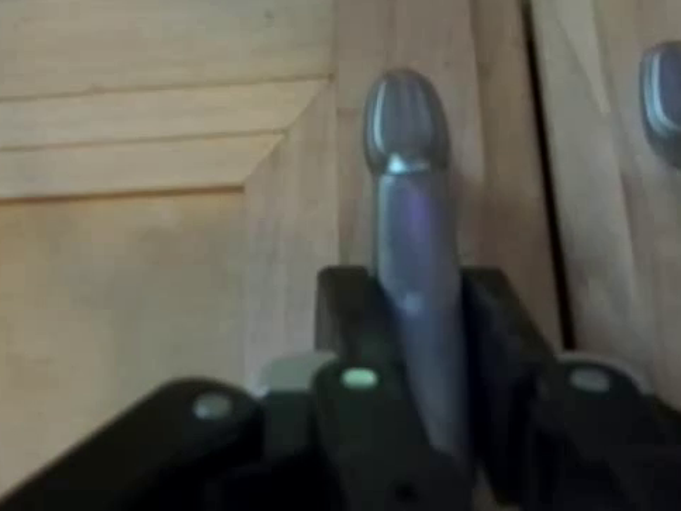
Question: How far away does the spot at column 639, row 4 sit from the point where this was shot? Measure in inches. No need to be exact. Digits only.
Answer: 8

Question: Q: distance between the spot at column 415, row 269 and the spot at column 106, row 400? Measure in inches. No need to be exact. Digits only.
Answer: 3

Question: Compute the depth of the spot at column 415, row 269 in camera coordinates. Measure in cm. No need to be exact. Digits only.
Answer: 17

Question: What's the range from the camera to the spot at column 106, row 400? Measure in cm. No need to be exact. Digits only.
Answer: 19

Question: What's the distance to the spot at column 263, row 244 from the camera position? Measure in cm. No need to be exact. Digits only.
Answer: 20

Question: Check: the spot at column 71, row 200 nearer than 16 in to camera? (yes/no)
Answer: Yes.

